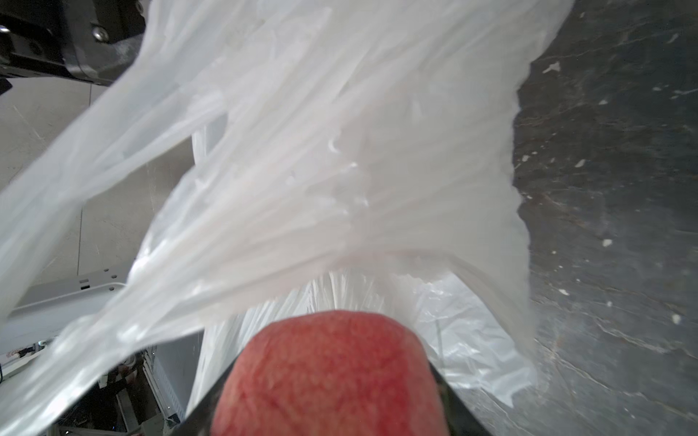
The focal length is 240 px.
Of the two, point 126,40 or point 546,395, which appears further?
point 546,395

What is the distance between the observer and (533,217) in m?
0.22

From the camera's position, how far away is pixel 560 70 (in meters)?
0.21

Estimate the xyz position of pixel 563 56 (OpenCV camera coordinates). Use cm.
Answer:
(19.3, -12.8, 20.7)

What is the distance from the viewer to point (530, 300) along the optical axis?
223mm

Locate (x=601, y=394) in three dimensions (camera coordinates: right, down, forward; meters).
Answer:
(0.215, 0.133, 0.198)

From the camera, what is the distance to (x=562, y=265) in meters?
0.21

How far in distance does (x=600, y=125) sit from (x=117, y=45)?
34.2 centimetres

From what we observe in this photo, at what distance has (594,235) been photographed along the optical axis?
0.20 meters

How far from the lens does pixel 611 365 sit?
0.19 metres

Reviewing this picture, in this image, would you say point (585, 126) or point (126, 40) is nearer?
point (126, 40)

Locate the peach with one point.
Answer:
[325,374]

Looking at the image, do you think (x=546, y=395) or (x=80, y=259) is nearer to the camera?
(x=546, y=395)

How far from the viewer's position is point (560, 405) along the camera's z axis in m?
0.21

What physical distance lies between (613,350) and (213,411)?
28.8 centimetres

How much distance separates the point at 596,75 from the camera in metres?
0.20

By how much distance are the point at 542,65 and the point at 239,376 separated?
304 millimetres

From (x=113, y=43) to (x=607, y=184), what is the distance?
0.35 meters
